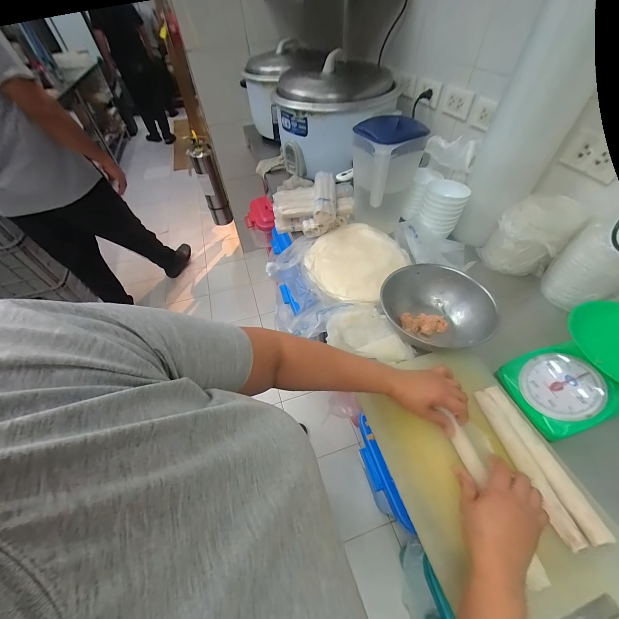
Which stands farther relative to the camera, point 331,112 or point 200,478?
point 331,112

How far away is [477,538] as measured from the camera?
11.96 inches

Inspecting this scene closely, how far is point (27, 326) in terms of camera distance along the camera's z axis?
151 millimetres

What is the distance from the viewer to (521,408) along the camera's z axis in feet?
1.517

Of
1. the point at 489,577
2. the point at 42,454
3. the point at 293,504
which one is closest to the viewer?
the point at 42,454

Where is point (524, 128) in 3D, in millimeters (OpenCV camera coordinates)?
(469, -395, 573)

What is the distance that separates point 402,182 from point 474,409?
21.30 inches

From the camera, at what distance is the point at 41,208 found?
123.1 centimetres

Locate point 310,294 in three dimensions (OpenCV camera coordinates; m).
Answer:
(0.004, -0.038, 0.668)

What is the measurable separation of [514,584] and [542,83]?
801mm

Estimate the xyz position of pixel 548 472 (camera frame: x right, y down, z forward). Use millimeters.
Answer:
(349, 239, 384)

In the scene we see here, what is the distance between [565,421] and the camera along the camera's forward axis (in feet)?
1.388

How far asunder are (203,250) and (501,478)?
2.655 metres

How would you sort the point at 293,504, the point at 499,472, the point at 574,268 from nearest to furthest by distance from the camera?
the point at 293,504 < the point at 499,472 < the point at 574,268

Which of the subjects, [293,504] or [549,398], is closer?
[293,504]

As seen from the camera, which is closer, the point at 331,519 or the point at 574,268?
the point at 331,519

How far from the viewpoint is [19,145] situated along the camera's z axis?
101.2 centimetres

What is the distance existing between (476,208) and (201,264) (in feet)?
6.640

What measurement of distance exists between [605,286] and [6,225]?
2.314 metres

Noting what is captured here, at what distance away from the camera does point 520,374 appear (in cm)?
48.6

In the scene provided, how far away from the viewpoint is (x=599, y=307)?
42.3cm

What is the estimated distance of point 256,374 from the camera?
0.392 metres

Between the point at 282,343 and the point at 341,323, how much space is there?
24.2 centimetres
